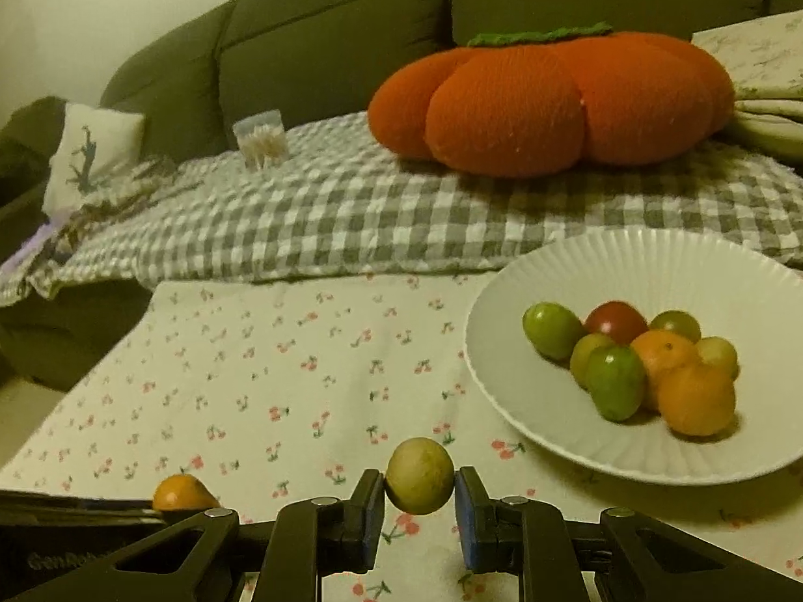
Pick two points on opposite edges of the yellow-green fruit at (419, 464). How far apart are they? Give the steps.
Real size ≈ 2.2 cm
Opposite edges: (419, 437), (419, 515)
Apparent size = 515 - 437 = 78 px
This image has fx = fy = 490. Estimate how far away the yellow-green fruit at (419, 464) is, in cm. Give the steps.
Distance from the camera = focal length · real size / apparent size = 490 · 2.2 / 78 = 13.8 cm
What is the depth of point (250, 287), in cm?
45.8
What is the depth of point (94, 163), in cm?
100.8
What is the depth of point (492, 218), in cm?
36.9
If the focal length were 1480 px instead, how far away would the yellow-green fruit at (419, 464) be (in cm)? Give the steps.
Distance from the camera = focal length · real size / apparent size = 1480 · 2.2 / 78 = 41.7 cm
